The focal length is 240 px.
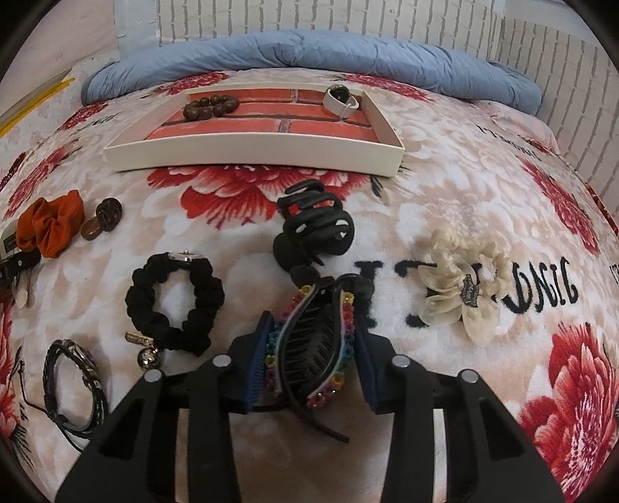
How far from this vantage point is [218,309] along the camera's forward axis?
4.75 inches

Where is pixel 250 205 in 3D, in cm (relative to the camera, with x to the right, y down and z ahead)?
(-4.7, -3.8, 18.0)

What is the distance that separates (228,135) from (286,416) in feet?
0.697

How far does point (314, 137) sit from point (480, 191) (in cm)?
19.7

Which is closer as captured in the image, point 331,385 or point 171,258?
point 331,385

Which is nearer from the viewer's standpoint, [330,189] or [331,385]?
[331,385]

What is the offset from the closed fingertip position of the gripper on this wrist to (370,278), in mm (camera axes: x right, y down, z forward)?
(37, -21, 17)

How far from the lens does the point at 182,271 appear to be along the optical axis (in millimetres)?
134

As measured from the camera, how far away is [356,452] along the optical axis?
0.256ft

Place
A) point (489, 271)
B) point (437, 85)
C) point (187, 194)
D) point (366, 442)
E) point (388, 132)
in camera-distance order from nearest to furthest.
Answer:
point (366, 442) < point (489, 271) < point (187, 194) < point (388, 132) < point (437, 85)

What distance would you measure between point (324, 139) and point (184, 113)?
0.257 m

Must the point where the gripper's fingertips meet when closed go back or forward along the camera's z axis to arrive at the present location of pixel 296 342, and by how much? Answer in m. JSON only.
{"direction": "back", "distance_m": 0.033}

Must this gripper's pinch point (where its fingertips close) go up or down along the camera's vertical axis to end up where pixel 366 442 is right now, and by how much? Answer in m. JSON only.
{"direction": "down", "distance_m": 0.049}

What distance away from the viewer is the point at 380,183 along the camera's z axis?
0.710 feet

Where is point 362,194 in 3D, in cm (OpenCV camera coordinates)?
(4.6, -5.3, 20.3)

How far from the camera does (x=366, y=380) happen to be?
75 mm

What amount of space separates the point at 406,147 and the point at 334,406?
295 mm

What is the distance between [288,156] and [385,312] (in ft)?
0.518

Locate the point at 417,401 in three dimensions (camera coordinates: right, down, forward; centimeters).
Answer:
(3.1, 4.3, 5.4)

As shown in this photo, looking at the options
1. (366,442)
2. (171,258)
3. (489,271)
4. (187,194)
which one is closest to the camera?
(366,442)

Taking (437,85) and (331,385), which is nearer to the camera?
(331,385)

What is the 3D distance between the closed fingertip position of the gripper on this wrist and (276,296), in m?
0.025

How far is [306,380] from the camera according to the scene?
0.085 metres

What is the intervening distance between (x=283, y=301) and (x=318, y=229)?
46 mm

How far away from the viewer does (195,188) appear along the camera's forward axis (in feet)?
0.626

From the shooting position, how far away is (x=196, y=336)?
0.336 ft

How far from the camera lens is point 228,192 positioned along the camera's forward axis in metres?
0.189
